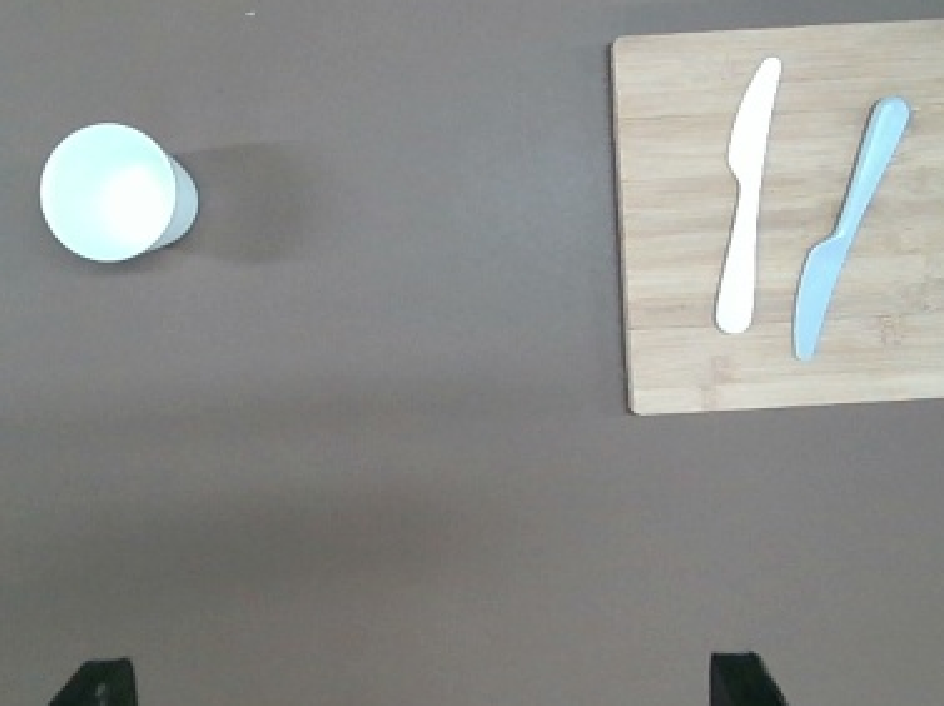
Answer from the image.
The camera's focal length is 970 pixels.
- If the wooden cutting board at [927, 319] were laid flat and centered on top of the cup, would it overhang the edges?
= yes
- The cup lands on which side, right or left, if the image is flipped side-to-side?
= right
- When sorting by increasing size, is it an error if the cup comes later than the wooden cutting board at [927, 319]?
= yes
